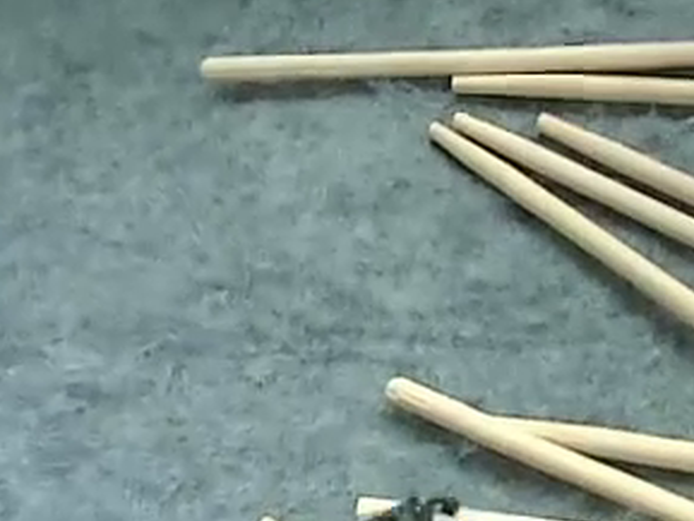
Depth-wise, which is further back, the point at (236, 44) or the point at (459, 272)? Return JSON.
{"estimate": "point at (236, 44)"}

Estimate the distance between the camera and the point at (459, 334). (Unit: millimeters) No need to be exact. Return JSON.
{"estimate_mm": 232}

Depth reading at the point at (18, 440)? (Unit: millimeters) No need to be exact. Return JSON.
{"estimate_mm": 239}

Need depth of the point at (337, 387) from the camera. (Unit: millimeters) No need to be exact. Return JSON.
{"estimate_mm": 231}

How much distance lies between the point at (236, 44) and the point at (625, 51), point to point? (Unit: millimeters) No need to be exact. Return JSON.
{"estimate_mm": 99}

